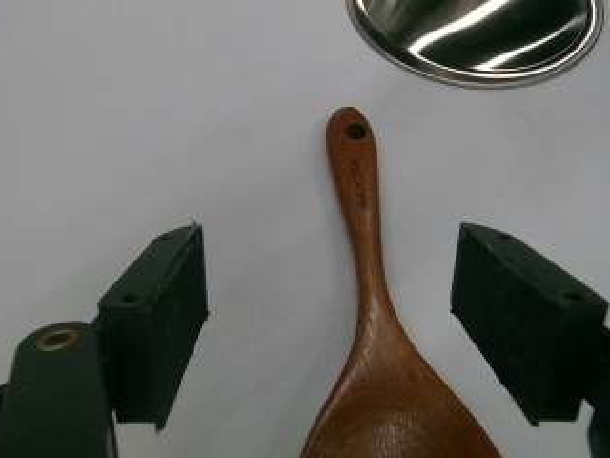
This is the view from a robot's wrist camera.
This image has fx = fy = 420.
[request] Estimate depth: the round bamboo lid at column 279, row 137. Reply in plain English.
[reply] I can't answer that: there isn't a round bamboo lid in the photo.
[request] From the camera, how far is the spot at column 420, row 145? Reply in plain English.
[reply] The camera is separated from the spot at column 420, row 145 by 210 millimetres.
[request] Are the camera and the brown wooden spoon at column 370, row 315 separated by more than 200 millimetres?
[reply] no
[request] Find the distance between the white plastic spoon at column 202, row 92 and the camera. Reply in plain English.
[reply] I don't see any white plastic spoon in this image.
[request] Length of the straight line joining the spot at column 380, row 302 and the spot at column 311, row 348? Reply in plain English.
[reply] The distance of the spot at column 380, row 302 from the spot at column 311, row 348 is about 33 millimetres.
